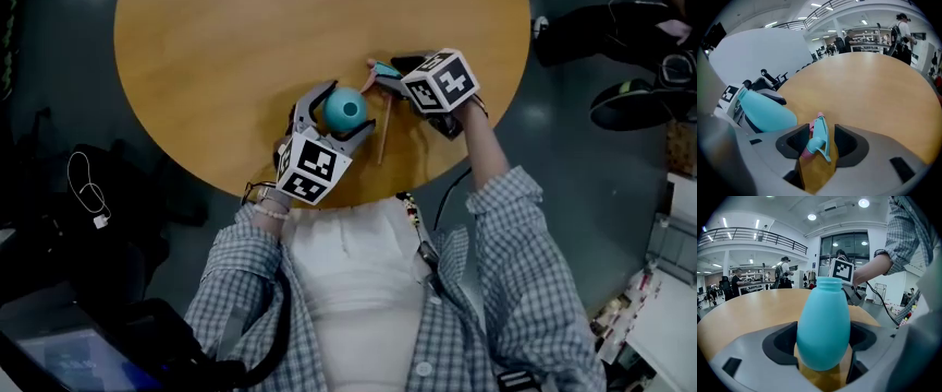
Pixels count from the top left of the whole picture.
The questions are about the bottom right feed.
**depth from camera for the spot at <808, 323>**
6.2cm from the camera.

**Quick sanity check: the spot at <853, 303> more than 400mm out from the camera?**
no

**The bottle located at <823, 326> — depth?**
Depth: 5.8cm.

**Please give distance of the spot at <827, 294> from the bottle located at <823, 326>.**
It comes to 3.6cm.

